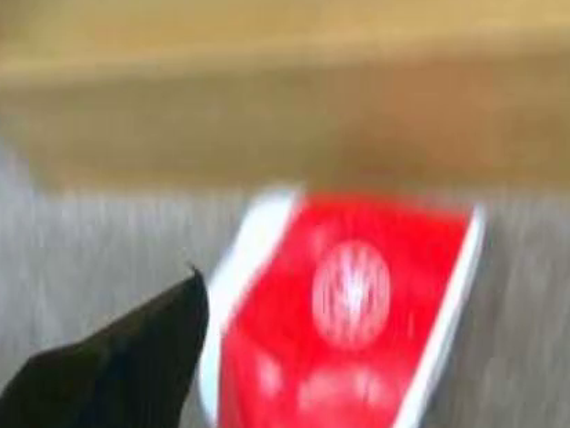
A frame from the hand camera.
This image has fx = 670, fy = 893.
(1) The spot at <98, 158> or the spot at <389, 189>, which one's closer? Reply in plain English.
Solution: Of the two, the spot at <389, 189> and the spot at <98, 158>, the one nearest the camera is the spot at <389, 189>.
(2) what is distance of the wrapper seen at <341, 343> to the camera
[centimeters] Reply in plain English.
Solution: The depth of the wrapper seen at <341, 343> is 33.1 centimetres.
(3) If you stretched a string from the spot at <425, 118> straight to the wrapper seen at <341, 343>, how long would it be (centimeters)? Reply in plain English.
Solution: The actual distance between the spot at <425, 118> and the wrapper seen at <341, 343> is close to 11.1 centimetres.
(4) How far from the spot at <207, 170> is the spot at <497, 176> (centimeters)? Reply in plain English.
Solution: From the spot at <497, 176> to the spot at <207, 170> it is 19.3 centimetres.
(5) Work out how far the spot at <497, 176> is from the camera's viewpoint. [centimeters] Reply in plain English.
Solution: Looking through the camera, the spot at <497, 176> is about 38.1 centimetres away.
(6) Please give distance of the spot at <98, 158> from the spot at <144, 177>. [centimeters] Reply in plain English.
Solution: The segment joining the spot at <98, 158> and the spot at <144, 177> has a length of 3.1 centimetres.
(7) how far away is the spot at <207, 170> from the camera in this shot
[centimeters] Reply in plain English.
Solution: The range from the camera to the spot at <207, 170> is 46.9 centimetres.
